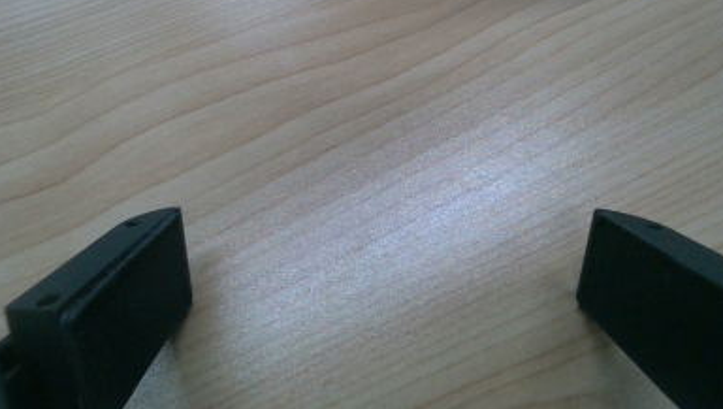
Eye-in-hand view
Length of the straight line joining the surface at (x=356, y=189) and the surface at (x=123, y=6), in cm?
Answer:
11.0
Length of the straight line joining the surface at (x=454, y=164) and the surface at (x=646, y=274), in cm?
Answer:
5.5
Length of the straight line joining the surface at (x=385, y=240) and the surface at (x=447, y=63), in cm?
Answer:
6.4
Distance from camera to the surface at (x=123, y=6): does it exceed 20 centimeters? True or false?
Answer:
false
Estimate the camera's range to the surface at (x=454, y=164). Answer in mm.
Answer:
116
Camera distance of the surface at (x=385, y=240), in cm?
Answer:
10.6
